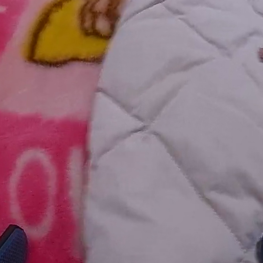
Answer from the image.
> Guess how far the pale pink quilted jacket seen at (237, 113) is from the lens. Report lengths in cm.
13.3 centimeters
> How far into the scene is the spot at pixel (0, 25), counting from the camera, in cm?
19.1 centimeters
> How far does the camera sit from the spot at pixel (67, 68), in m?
0.175 meters
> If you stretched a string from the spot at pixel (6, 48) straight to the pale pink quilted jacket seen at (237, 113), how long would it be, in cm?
15.1 centimeters
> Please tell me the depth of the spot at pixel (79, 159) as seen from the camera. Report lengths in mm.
138 millimeters
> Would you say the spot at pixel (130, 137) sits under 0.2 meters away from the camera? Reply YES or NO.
YES
